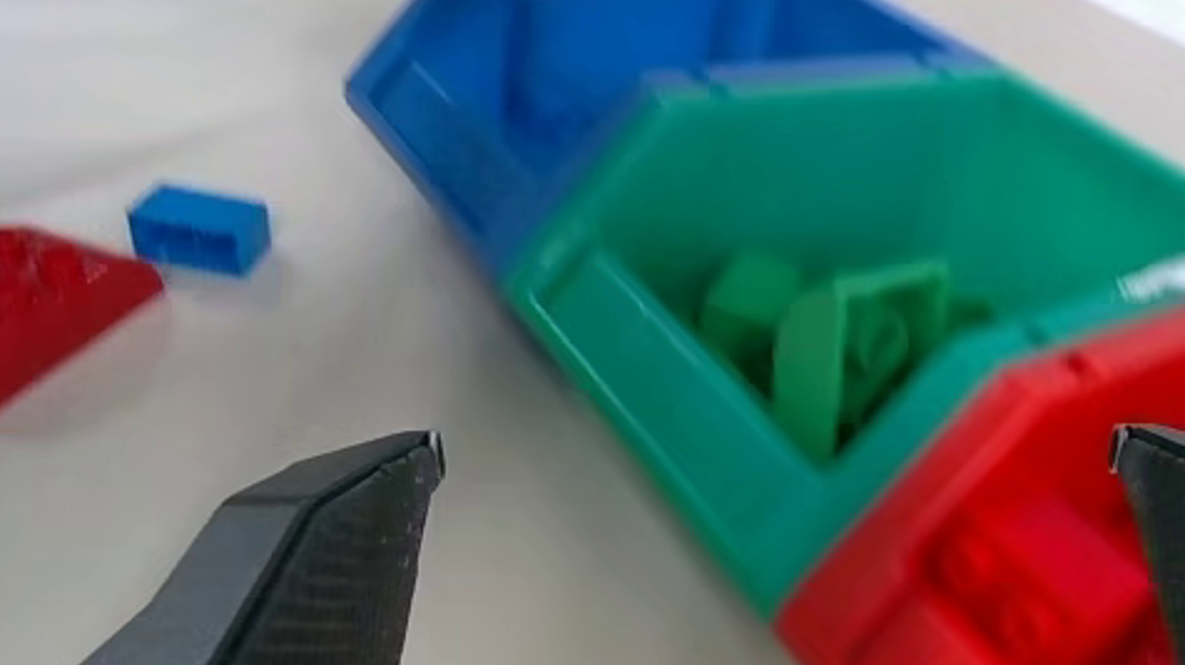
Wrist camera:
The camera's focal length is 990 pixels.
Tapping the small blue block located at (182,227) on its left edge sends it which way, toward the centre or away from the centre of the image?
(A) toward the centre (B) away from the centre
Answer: A
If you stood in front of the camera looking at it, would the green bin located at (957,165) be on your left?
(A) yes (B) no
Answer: A
